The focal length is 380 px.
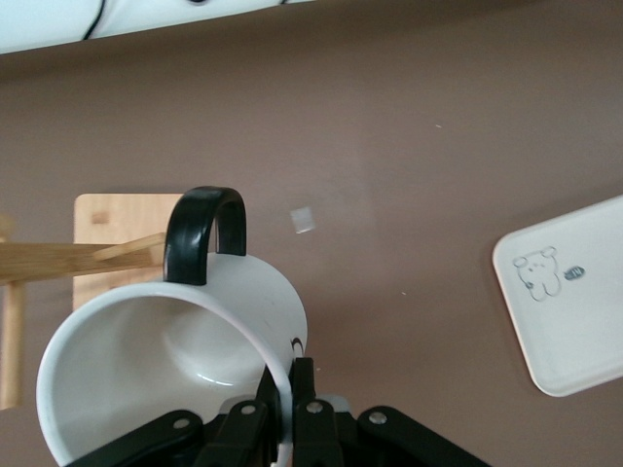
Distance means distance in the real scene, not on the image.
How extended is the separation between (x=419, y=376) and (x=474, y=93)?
0.380 m

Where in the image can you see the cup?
[194, 332]

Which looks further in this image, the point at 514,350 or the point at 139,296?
the point at 514,350

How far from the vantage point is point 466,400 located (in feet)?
1.597

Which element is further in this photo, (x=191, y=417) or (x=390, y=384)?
(x=390, y=384)

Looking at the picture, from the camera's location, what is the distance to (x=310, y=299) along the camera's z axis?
486mm

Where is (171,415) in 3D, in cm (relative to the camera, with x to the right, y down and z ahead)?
(-4.2, 5.3, 11.1)

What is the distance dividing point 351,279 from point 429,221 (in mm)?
127

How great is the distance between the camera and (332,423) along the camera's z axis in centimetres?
10.9

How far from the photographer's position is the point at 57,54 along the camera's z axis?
487 mm

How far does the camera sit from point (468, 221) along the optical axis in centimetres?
49.4

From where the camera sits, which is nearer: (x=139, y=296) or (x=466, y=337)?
(x=139, y=296)

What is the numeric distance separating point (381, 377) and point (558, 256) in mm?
283

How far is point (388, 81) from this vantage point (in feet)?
1.634

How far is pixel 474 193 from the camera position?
1.626 feet

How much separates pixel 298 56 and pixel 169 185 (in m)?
0.238

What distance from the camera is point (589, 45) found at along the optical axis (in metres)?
0.508

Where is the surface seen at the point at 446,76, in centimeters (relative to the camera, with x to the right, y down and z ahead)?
(17.6, -21.6, 50.0)
